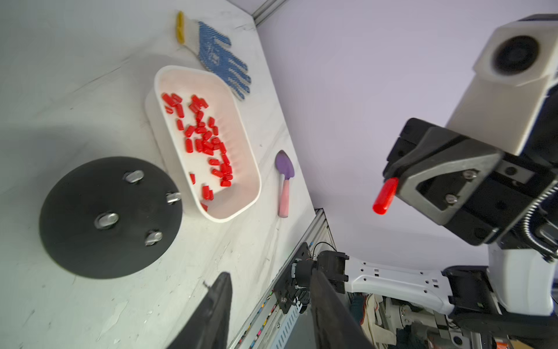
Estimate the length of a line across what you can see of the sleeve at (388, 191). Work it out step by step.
Actual size: about 2.7 cm
Edge pixels: (377, 213), (396, 177)
Size in the image = sqrt((396 - 377)^2 + (213 - 177)^2) = 41 px
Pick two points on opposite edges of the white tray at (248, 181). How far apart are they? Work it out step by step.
Actual size: about 16.4 cm
Edge pixels: (162, 155), (243, 127)
Size in the image = sqrt((243 - 162)^2 + (155 - 127)^2) = 86 px
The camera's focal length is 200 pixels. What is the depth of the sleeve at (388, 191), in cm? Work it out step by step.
Depth = focal length * actual size / size in the image = 200 * 2.7 / 41 = 13.2 cm
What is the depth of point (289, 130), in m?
0.791
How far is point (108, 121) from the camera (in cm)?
27.5
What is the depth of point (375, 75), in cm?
60.3
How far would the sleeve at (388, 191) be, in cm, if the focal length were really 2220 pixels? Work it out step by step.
Depth = focal length * actual size / size in the image = 2220 * 2.7 / 41 = 146.2 cm
